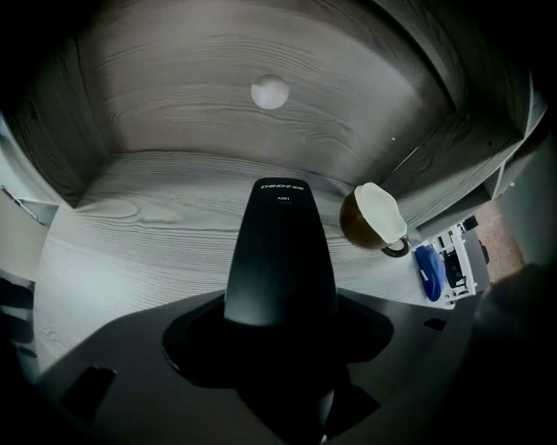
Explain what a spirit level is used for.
A spirit level is used to check whether a surface is perfectly horizontal or vertical.
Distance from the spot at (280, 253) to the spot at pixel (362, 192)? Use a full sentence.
Going straight from the spot at pixel (362, 192) to the spot at (280, 253) covers 147 mm.
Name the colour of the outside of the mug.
The outside of the mug is brown.
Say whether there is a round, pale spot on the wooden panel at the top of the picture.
Yes, there is a round, pale spot on the panel.
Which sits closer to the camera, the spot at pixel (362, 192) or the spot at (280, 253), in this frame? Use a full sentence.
Of the spot at pixel (362, 192) and the spot at (280, 253), nearest the camera position is the spot at (280, 253).
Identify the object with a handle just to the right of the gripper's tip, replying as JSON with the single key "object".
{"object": "mug"}
